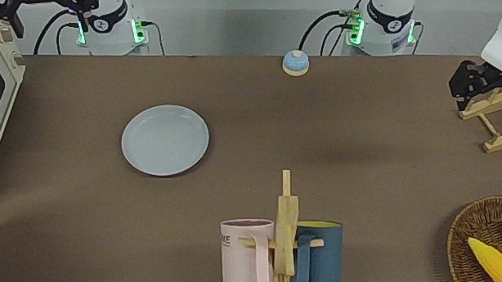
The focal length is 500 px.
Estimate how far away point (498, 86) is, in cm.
75.9
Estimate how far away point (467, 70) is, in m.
0.750
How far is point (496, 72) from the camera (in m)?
0.743
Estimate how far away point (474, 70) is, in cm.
74.7
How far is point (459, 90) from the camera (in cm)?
77.9
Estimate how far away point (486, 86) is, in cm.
76.3
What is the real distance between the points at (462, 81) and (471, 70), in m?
0.023
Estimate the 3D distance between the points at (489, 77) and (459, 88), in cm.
4.4
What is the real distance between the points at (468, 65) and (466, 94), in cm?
5.8
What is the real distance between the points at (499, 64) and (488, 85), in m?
0.120
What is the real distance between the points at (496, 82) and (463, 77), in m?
0.049
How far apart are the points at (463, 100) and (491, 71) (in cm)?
8.2
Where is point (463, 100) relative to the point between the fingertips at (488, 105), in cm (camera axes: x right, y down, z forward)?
-5.1, -0.5, -2.0
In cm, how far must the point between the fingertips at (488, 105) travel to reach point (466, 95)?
7.1
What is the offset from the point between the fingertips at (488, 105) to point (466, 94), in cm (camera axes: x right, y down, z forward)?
-5.5, -1.3, -4.4
